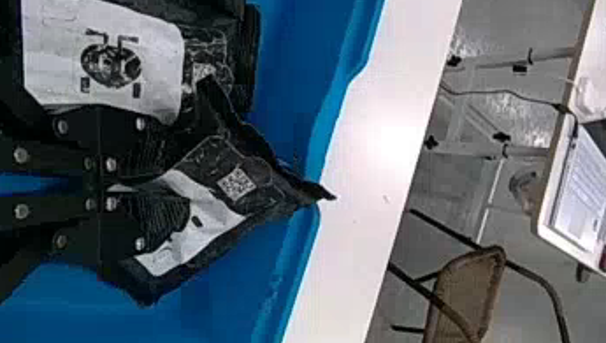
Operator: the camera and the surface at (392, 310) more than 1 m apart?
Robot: Yes.
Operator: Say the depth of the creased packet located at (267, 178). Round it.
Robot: The creased packet located at (267, 178) is at a depth of 0.18 m.
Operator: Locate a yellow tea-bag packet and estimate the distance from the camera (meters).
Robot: I don't see a yellow tea-bag packet.
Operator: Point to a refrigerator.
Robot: I don't see a refrigerator.
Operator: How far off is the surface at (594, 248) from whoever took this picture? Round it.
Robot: Seen from the camera, the surface at (594, 248) lies at a depth of 1.06 m.
